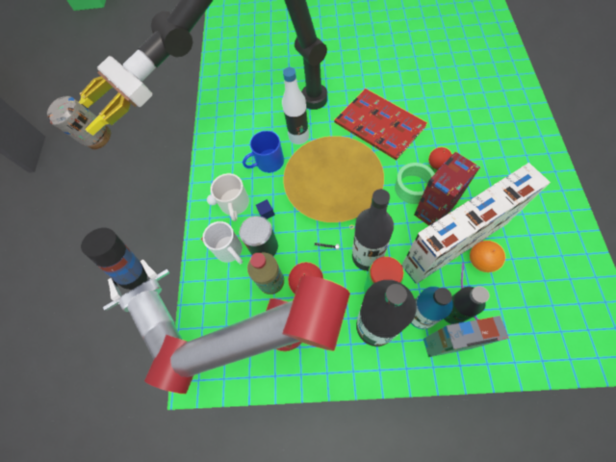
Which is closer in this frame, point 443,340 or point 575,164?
point 443,340

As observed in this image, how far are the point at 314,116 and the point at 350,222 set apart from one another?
35.9cm

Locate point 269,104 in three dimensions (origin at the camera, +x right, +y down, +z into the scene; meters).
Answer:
(-0.119, -0.385, 1.093)

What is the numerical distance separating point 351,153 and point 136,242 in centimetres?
130.3

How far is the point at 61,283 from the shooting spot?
174.2 centimetres

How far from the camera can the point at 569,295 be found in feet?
2.64

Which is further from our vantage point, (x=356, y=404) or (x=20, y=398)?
(x=20, y=398)

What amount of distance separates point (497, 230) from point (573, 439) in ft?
3.43

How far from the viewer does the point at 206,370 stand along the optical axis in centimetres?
58.0

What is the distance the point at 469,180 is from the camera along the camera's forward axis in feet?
2.46

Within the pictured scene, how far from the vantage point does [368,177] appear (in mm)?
955

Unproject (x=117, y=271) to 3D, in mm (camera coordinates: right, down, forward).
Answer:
(-358, 77, 676)

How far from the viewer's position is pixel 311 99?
104.3 centimetres

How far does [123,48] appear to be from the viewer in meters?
2.38

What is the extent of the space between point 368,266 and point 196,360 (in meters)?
0.43

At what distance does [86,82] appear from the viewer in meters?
2.28

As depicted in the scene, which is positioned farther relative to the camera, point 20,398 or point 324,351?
point 20,398
